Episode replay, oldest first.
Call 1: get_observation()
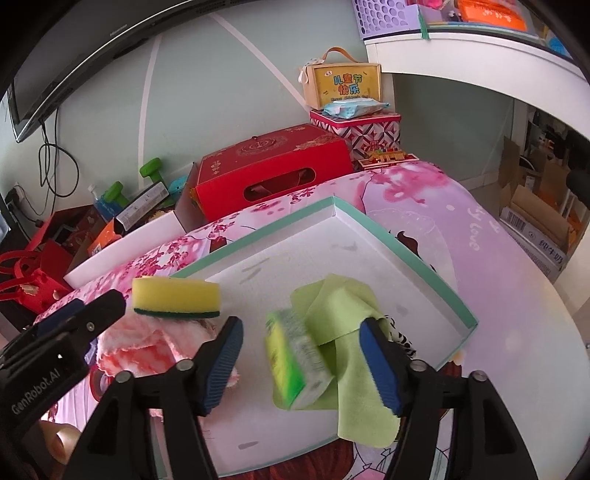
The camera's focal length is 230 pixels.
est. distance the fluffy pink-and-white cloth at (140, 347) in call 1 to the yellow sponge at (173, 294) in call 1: 2 inches
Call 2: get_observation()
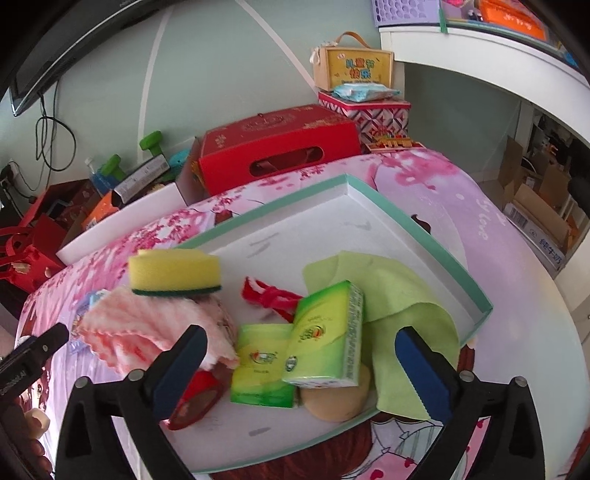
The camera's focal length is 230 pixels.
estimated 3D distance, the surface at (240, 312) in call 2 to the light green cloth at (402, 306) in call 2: 6 inches
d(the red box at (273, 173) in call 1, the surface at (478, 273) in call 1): 16 inches
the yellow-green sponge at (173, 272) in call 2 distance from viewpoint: 6 inches
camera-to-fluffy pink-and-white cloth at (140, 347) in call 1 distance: 5 inches
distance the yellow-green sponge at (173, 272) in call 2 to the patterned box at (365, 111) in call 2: 21 inches
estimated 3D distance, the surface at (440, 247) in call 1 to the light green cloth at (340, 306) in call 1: 6 inches
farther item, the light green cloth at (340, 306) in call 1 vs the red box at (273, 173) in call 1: The red box
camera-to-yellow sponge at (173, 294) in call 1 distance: 6 inches
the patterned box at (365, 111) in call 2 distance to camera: 17 inches
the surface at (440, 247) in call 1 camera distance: 9 inches
